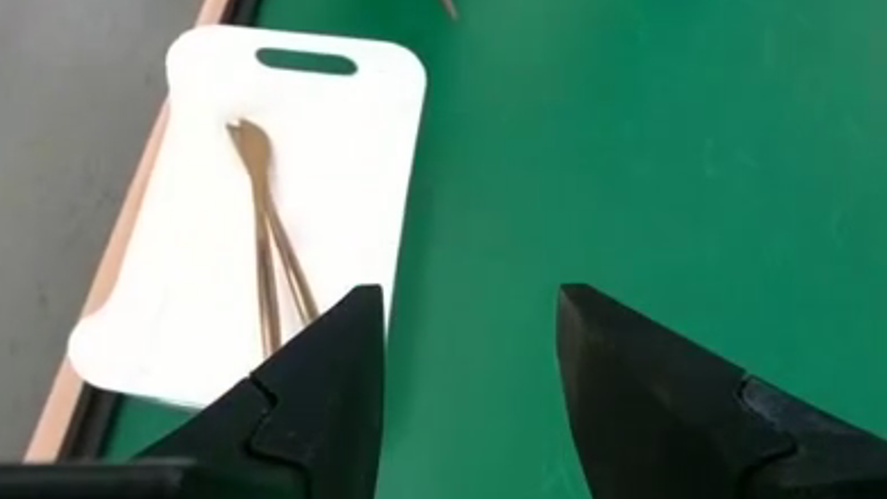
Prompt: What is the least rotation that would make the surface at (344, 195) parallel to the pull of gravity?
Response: 86°

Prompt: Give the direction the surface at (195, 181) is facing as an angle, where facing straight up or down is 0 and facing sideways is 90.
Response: 70°

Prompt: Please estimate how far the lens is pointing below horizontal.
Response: 67°

